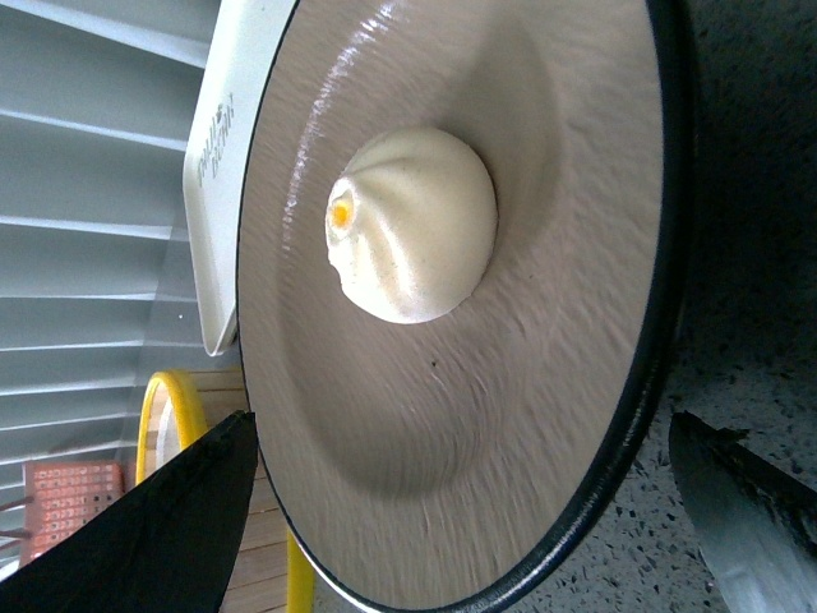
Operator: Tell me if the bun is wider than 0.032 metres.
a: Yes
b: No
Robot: a
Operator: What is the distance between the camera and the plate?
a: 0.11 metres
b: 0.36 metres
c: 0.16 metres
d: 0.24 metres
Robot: a
